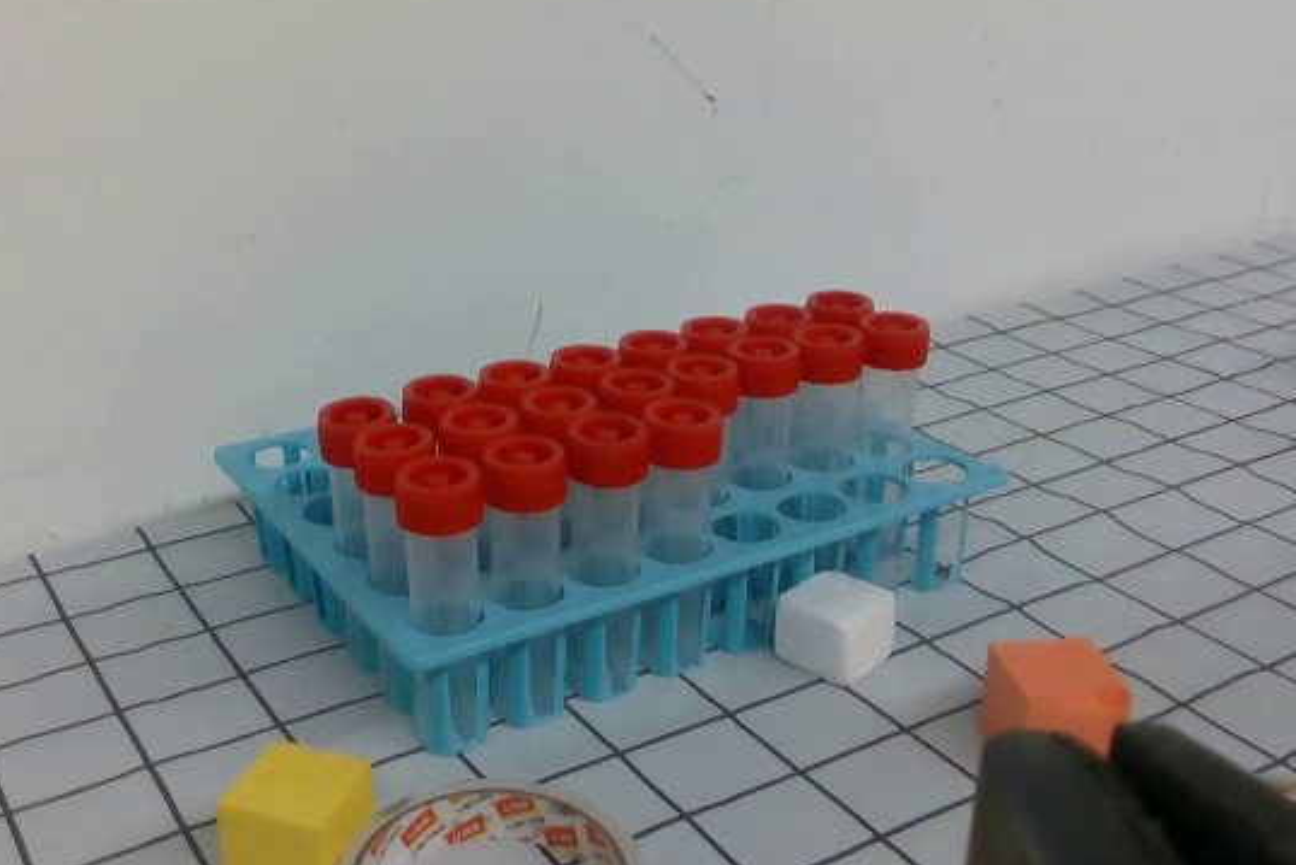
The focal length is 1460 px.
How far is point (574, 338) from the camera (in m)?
0.83
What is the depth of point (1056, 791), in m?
0.10
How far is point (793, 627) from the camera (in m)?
0.58
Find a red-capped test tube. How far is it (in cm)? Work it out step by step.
Position in the image: (345, 415)
Edge pixels: (333, 525), (361, 396)
Size in pixels = sqrt((361 - 333)^2 + (525 - 396)^2) = 132 px
Real size ≈ 5.2 cm
Distance = focal length * real size / size in pixels = 1460 * 5.2 / 132 = 57.5 cm
